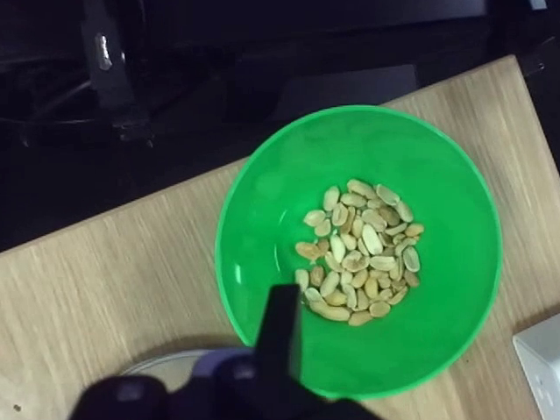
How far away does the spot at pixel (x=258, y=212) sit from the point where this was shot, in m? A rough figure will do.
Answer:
0.37 m, roughly.
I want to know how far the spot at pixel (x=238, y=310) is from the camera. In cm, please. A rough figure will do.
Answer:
35 cm.
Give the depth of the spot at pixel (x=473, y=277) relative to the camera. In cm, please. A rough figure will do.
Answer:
35 cm.
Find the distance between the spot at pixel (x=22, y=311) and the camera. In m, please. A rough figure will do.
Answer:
Roughly 0.40 m.
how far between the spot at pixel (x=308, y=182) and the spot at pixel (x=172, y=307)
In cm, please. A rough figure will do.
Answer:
roughly 11 cm
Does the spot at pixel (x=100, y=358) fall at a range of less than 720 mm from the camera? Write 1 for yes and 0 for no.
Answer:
1
